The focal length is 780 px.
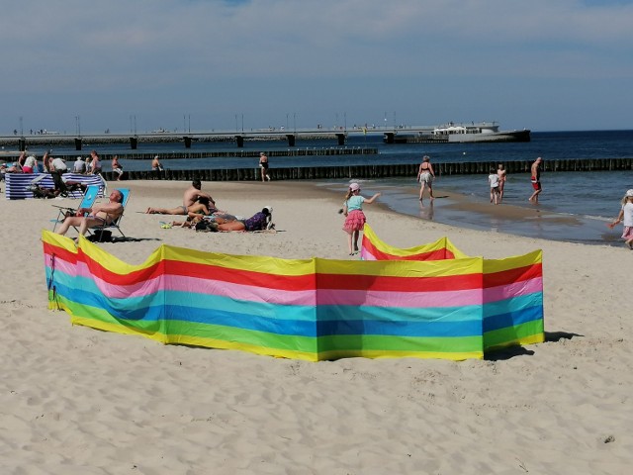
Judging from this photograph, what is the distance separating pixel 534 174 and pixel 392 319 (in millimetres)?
20458

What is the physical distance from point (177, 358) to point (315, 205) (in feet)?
62.5

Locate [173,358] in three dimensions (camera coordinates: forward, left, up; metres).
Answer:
(7.24, 1.33, -1.13)

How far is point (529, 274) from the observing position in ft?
26.7

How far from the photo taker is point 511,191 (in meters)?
35.2

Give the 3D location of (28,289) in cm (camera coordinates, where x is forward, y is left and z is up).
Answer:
(988, 366, -66)

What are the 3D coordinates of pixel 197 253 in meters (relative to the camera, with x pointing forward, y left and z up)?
(7.55, 1.16, -0.16)

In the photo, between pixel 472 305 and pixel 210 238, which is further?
pixel 210 238

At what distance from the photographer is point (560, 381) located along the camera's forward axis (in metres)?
7.18

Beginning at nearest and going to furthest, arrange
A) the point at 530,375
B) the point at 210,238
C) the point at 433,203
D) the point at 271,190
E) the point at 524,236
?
the point at 530,375, the point at 210,238, the point at 524,236, the point at 433,203, the point at 271,190

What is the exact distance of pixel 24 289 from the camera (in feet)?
32.4

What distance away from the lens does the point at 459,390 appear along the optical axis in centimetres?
682

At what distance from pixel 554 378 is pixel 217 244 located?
8.05 m

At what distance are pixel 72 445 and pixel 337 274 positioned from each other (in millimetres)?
3024

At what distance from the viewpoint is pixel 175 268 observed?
24.8ft

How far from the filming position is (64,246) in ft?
29.0

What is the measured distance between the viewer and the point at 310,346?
734 centimetres

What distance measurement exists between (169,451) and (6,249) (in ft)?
28.5

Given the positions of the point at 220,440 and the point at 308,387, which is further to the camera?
the point at 308,387

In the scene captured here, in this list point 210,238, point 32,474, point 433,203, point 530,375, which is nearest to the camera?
point 32,474

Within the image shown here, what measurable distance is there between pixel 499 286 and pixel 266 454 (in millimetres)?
3501

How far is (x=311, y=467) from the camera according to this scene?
5.10 m
